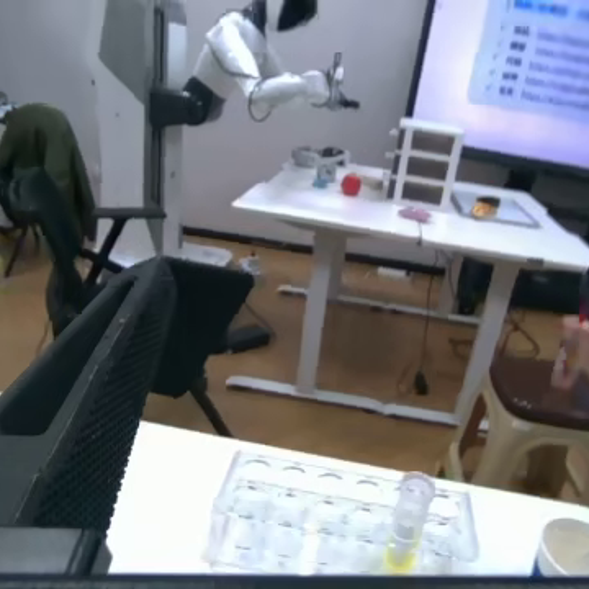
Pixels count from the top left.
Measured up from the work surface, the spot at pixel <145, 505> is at 0.00m.
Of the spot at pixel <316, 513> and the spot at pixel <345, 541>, the spot at pixel <345, 541> is lower.
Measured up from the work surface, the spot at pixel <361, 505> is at 0.06m.
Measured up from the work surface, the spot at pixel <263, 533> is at 0.03m.
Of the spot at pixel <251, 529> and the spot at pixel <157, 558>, the spot at pixel <251, 529> is higher.
